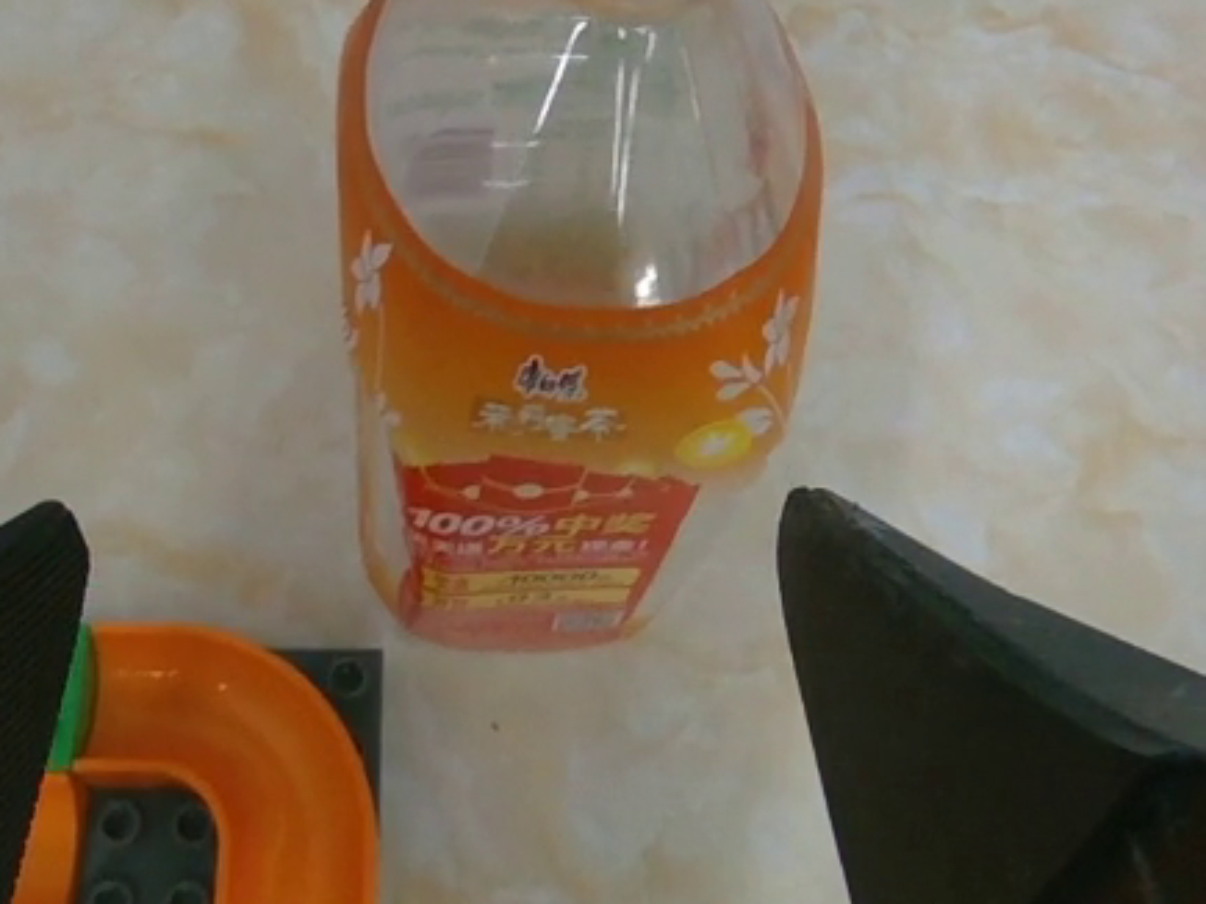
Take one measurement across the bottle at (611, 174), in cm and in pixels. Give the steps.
Actual size ~ 7.0 cm
Edges: (339, 174), (819, 174)
Apparent size = 819 - 339 = 480 px
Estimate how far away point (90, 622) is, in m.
0.264
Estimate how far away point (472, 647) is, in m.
0.273
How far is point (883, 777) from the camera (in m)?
0.110
